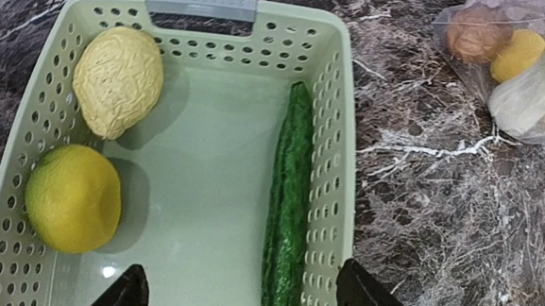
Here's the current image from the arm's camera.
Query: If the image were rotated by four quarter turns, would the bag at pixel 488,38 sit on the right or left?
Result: right
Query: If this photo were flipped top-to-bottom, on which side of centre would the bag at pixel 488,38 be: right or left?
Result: right
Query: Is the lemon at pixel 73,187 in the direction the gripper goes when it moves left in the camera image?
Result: yes
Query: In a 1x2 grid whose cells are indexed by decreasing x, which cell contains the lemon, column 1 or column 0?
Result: column 1
